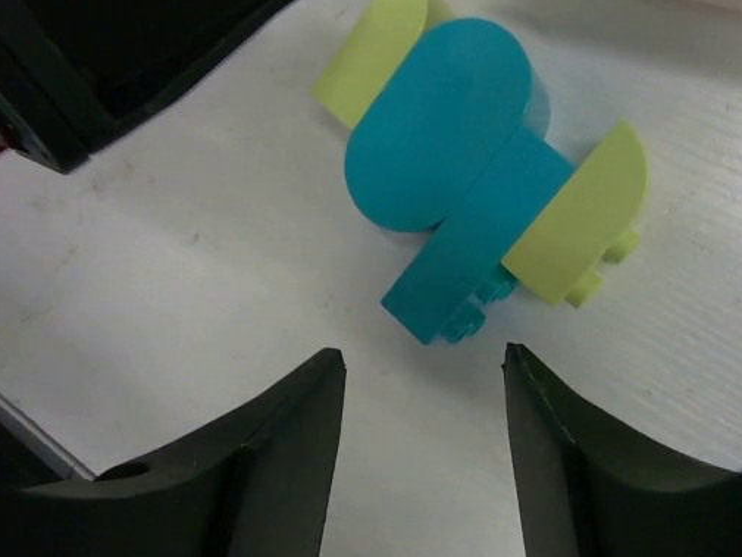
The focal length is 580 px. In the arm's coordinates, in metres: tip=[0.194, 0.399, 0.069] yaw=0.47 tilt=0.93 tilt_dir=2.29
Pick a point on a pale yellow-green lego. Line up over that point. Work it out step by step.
Pale yellow-green lego: pixel (406, 6)
Where the gripper would land: (471, 344)
Offset right in the picture: about -0.006 m
Offset up in the picture: about 0.095 m
Picture right, in the arm's axes = (cos(yaw), sin(yaw)) = (cos(0.47), sin(0.47)) = (0.892, 0.453)
Picture up, in the arm's axes = (-sin(yaw), cos(yaw)) = (-0.453, 0.892)
Move = offset right * picture right + offset up * picture up = -0.006 * (0.892, 0.453) + 0.095 * (-0.453, 0.892) = (-0.048, 0.082) m
Goal = tip + move = (0.194, 0.399) + (-0.048, 0.082) = (0.146, 0.481) m
Length of the move = sqrt((-0.048)^2 + 0.082^2) = 0.095 m
Lined up already (within 0.02 m)? 0.095 >= 0.02, so no
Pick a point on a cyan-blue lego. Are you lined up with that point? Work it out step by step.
Cyan-blue lego: pixel (448, 155)
Where the gripper would land: (471, 344)
Offset right in the picture: about 0.005 m, ignoring height (the point only appears left of the landing spot because of the viewpoint)
Offset up in the picture: about 0.054 m
Picture right, in the arm's axes = (cos(yaw), sin(yaw)) = (cos(0.47), sin(0.47)) = (0.892, 0.453)
Picture up, in the arm's axes = (-sin(yaw), cos(yaw)) = (-0.453, 0.892)
Move = offset right * picture right + offset up * picture up = 0.005 * (0.892, 0.453) + 0.054 * (-0.453, 0.892) = (-0.020, 0.050) m
Goal = tip + move = (0.194, 0.399) + (-0.020, 0.050) = (0.174, 0.449) m
Length of the move = sqrt((-0.020)^2 + 0.050^2) = 0.054 m
Lined up (within 0.02 m)? 0.054 >= 0.02, so no
